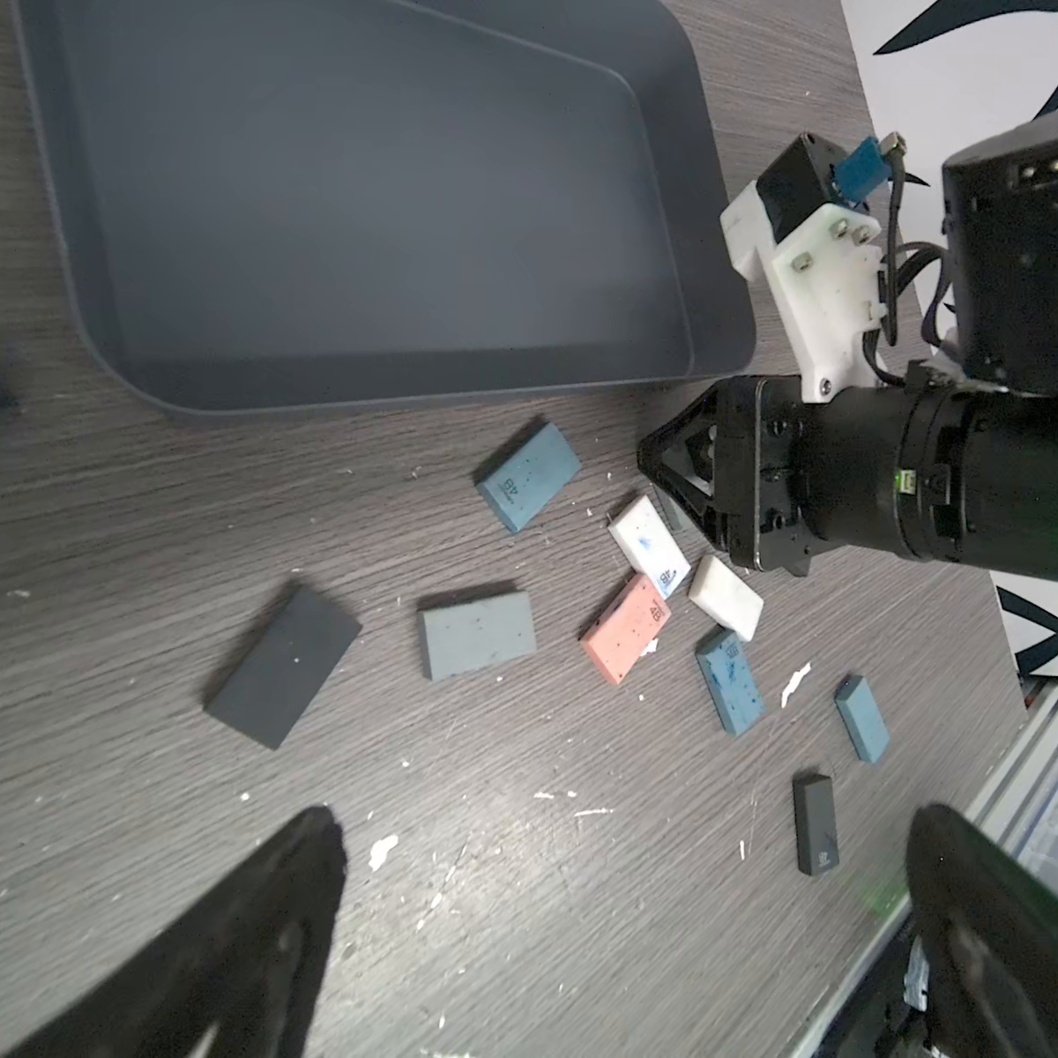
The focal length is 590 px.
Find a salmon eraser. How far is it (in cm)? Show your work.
Position in the image: (637, 614)
Edges: (597, 665), (657, 592)
Size in pixels = sqrt((657 - 597)^2 + (665 - 592)^2) = 94 px
True size: about 4.5 cm
Distance = focal length * true size / size in pixels = 590 * 4.5 / 94 = 28.2 cm
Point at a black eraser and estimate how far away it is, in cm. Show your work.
Position in the image: (272, 685)
Edges: (253, 645), (317, 692)
Size in pixels = sqrt((317 - 253)^2 + (692 - 645)^2) = 79 px
True size: about 2.5 cm
Distance = focal length * true size / size in pixels = 590 * 2.5 / 79 = 18.7 cm
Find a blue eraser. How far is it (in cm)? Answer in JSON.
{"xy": [542, 465], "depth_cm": 26.3}
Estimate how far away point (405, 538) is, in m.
0.232
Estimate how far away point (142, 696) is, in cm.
17.9
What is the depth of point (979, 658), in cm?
50.2
